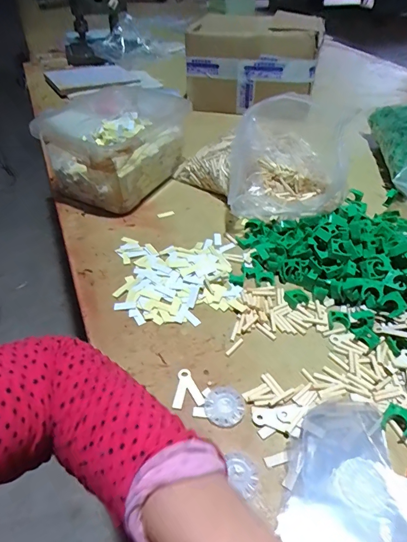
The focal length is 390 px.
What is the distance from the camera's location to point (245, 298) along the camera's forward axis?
0.488 metres

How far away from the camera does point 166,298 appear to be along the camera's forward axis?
48.5cm

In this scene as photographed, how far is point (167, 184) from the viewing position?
27.10 inches

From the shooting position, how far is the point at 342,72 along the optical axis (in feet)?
4.251

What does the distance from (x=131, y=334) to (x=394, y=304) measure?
31.5cm

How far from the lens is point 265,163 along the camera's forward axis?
2.161ft

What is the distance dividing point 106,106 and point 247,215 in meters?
0.344

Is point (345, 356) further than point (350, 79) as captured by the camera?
No

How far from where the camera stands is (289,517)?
0.314m

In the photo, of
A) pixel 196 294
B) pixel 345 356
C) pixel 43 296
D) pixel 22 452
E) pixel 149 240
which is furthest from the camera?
pixel 43 296

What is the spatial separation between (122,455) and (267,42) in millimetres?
910

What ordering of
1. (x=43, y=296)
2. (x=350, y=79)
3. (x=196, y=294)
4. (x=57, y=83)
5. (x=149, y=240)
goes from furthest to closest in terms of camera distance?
(x=43, y=296) → (x=350, y=79) → (x=57, y=83) → (x=149, y=240) → (x=196, y=294)

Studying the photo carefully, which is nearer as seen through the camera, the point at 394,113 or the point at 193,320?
the point at 193,320

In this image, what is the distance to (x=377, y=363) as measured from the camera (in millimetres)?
419

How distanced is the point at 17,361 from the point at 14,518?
0.879 metres

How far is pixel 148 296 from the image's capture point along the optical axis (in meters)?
0.488

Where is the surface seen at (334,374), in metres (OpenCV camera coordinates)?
(0.139, 0.111, 0.412)

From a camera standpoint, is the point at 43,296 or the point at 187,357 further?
the point at 43,296

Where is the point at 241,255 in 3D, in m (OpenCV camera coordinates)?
(0.054, -0.023, 0.554)

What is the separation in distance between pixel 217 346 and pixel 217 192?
314 mm

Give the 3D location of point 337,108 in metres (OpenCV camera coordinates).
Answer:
(0.474, -0.574, 1.365)

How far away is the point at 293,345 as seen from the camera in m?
0.442

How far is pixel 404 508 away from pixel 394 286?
236 mm
